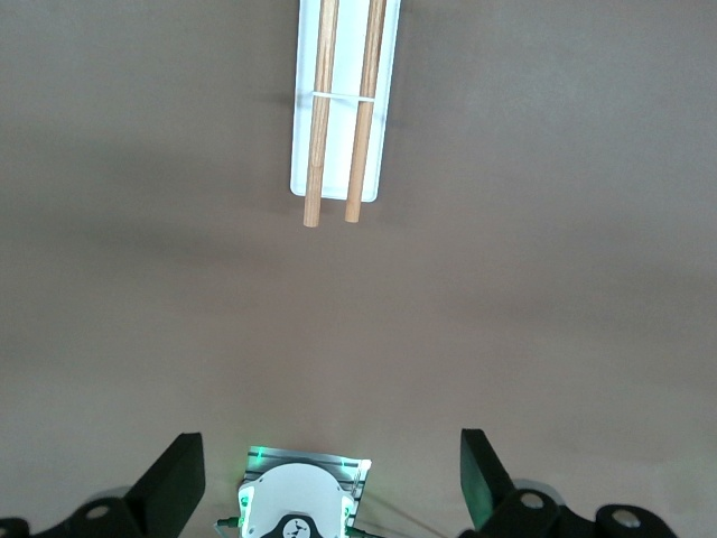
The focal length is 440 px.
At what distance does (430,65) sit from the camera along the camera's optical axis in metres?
0.490

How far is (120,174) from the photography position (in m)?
0.517

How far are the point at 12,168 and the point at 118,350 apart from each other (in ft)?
0.859

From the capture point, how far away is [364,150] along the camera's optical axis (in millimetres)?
419

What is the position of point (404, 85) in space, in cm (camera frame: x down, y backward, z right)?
(-21.6, -49.7, 4.9)

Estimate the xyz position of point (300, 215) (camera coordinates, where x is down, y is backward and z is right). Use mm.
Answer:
(-73, -549, -77)

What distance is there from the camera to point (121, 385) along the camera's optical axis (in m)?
0.630

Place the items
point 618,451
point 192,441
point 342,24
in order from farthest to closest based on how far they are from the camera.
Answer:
point 618,451 → point 342,24 → point 192,441

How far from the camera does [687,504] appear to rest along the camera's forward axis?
0.789 m

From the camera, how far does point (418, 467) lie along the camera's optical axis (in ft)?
2.370

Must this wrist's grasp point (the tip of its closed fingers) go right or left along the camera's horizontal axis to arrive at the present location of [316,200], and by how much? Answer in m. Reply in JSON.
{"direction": "left", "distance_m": 0.033}

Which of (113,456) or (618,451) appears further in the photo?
(618,451)

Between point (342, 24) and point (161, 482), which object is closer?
point (161, 482)

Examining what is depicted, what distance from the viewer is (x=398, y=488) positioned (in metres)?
0.738

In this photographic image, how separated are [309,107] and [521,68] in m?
0.247

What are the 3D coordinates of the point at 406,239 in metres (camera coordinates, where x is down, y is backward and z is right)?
(-0.045, -0.568, 0.058)

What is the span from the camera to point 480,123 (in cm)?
51.7

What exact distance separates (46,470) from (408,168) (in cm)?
72.5

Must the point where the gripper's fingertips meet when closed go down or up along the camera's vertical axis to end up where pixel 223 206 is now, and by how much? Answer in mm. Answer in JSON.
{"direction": "up", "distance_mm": 146}

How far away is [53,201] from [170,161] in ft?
0.510

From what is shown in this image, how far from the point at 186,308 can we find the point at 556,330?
0.526m

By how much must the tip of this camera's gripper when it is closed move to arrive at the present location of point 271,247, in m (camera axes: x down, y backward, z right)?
(-0.097, -0.399, -0.107)

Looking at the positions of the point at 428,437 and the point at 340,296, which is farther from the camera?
the point at 428,437

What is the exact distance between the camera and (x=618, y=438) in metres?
0.719

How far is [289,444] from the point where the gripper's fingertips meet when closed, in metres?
0.575

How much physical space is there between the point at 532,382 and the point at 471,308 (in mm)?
170

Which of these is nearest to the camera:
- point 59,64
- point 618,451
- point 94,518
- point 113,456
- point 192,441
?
point 94,518
